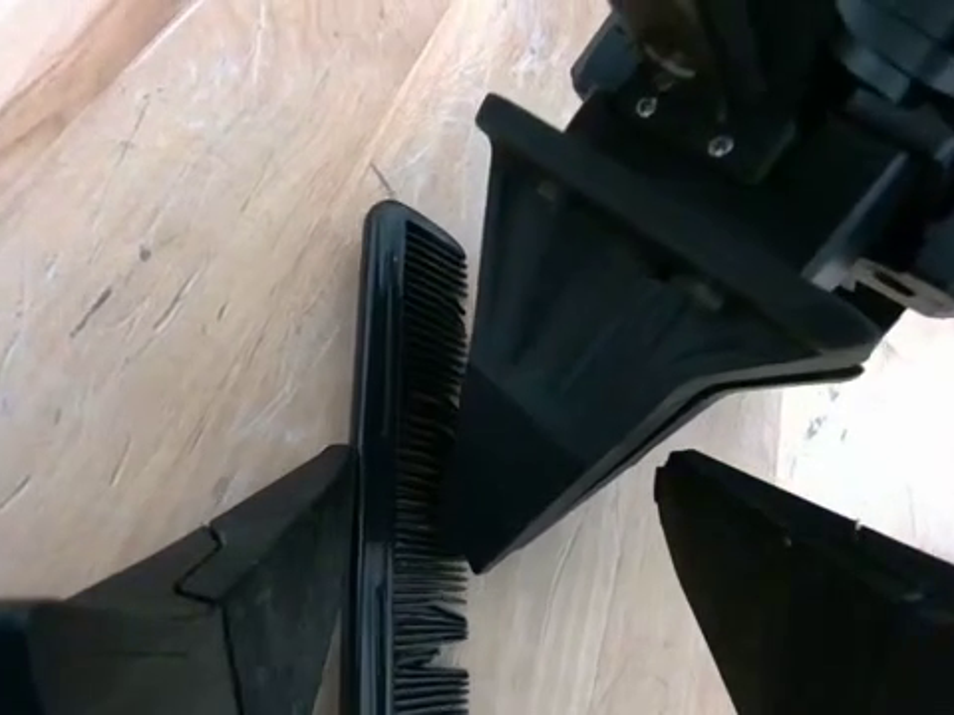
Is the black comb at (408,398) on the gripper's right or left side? Left.
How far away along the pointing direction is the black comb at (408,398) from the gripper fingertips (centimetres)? 1.0 cm.
